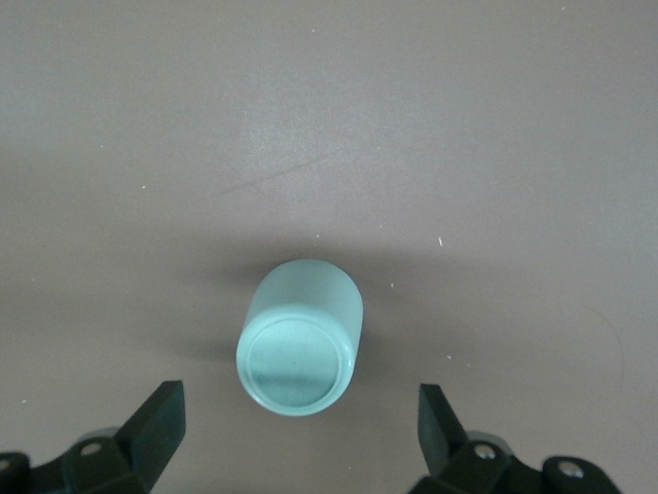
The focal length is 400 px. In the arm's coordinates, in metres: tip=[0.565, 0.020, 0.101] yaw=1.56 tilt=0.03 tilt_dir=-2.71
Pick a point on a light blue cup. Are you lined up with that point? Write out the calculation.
Light blue cup: pixel (298, 345)
Going straight down, the gripper lands at: (308, 371)
Error right in the picture ≈ -0.004 m
Error up in the picture ≈ 0.013 m
Picture right, in the arm's axes = (cos(yaw), sin(yaw)) = (cos(1.56), sin(1.56)) = (0.011, 1.000)
Picture up, in the arm's axes = (-sin(yaw), cos(yaw)) = (-1.000, 0.011)
Move = error right · picture right + error up · picture up = -0.004 · (0.011, 1.000) + 0.013 · (-1.000, 0.011) = (-0.013, -0.004) m
Target = tip + move = (0.565, 0.020) + (-0.013, -0.004) = (0.552, 0.016) m
Length of the move = √((-0.013)² + (-0.004)²) = 0.014 m
Lined up (within 0.02 m)? 0.014 < 0.02, so yes
